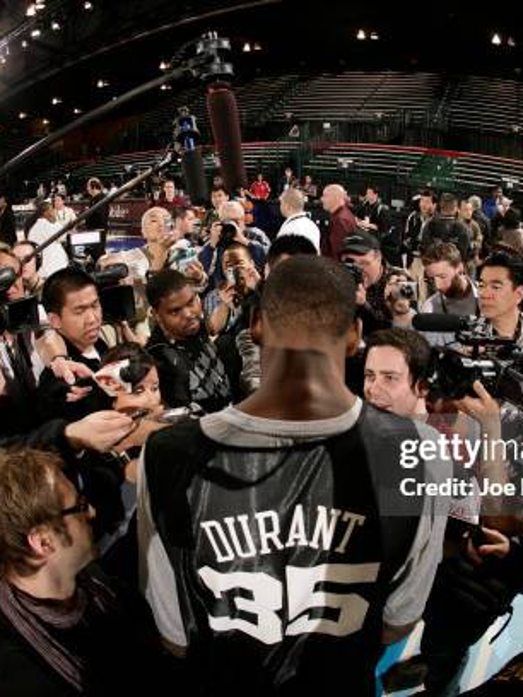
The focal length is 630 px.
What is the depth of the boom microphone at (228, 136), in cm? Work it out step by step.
Opposite edges: (219, 81), (237, 190)
Physical size across the view ≈ 36.4 cm
Apparent size = √((237 − 219)² + (190 − 81)²) = 110 px
Distance = focal length × physical size ÷ apparent size = 630 × 36.4 ÷ 110 = 208.5 cm
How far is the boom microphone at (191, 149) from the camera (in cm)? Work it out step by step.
Opposite edges: (182, 107), (198, 205)
Physical size across the view ≈ 34.2 cm
Apparent size = √((198 − 182)² + (205 − 107)²) = 99 px
Distance = focal length × physical size ÷ apparent size = 630 × 34.2 ÷ 99 = 217.6 cm
